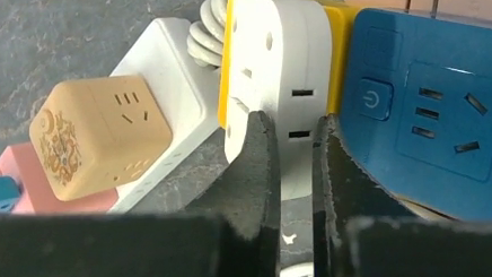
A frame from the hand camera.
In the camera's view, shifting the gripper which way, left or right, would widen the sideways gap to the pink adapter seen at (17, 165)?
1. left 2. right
2
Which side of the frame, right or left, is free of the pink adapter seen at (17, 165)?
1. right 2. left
1
